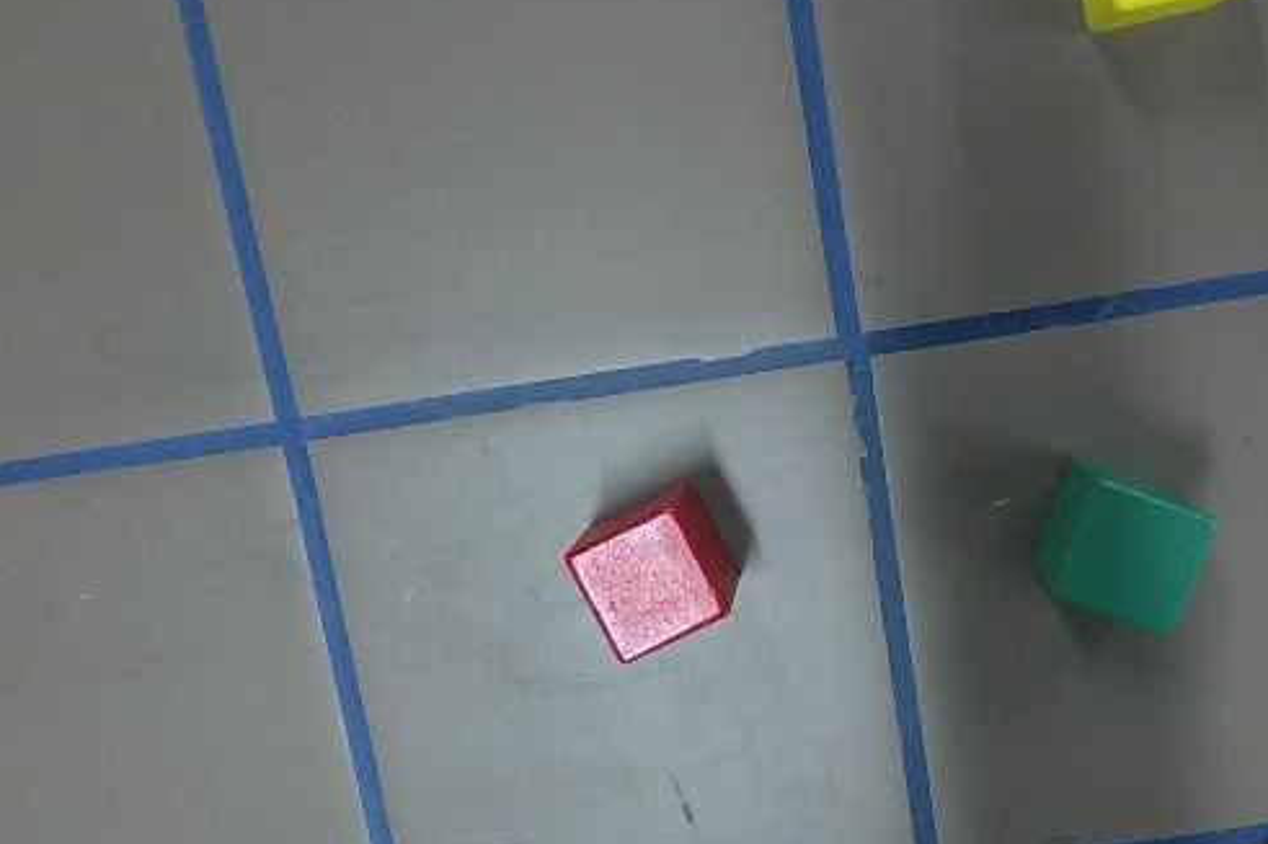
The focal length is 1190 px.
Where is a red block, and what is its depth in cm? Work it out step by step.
Pixel: (654, 566)
Opposite edges: (590, 605), (722, 539)
Size in pixels = √((722 - 590)² + (605 - 539)²) = 148 px
True size ≈ 5.9 cm
Depth = focal length · true size / size in pixels = 1190 · 5.9 / 148 = 47.4 cm
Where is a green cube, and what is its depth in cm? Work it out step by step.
Pixel: (1124, 545)
Opposite edges: (1050, 522), (1196, 574)
Size in pixels = √((1196 - 1050)² + (574 - 522)²) = 155 px
True size ≈ 5.9 cm
Depth = focal length · true size / size in pixels = 1190 · 5.9 / 155 = 45.3 cm
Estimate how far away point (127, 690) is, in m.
0.53
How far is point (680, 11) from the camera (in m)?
0.47
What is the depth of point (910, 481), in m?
0.50
